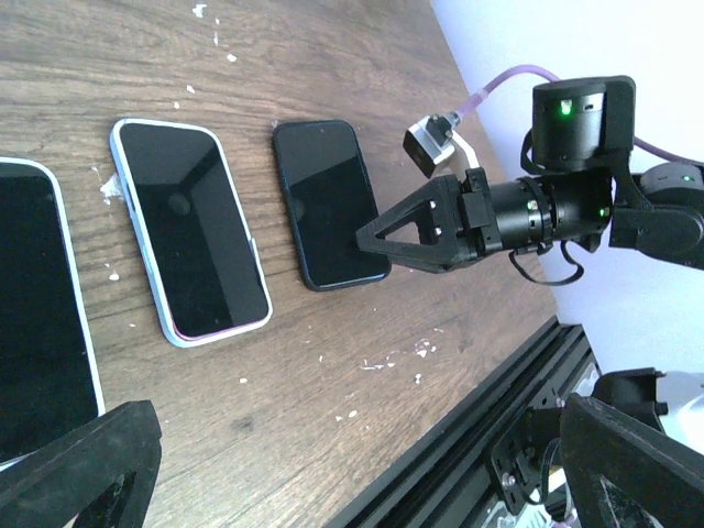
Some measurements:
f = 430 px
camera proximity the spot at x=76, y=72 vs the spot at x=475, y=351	the spot at x=76, y=72
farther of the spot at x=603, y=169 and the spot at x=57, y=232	the spot at x=603, y=169
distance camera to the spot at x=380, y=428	0.36 meters
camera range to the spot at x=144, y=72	0.31 meters
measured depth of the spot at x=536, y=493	0.47 meters
